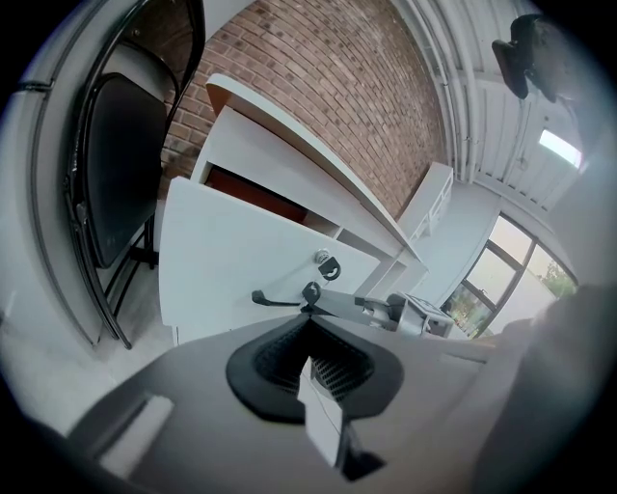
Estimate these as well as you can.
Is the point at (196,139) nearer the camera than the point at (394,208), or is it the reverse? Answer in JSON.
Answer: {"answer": "point at (196,139)"}
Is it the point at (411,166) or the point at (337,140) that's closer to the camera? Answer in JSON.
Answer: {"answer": "point at (337,140)"}
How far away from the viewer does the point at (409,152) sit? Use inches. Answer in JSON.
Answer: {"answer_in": 37.9}
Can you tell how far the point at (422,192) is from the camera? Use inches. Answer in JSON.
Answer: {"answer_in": 54.3}
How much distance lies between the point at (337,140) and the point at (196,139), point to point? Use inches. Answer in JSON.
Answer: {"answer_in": 26.9}
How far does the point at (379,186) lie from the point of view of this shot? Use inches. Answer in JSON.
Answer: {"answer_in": 40.7}
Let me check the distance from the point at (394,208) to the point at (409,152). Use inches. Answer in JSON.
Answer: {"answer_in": 21.6}
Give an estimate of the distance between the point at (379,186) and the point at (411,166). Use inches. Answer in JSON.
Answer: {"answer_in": 18.1}
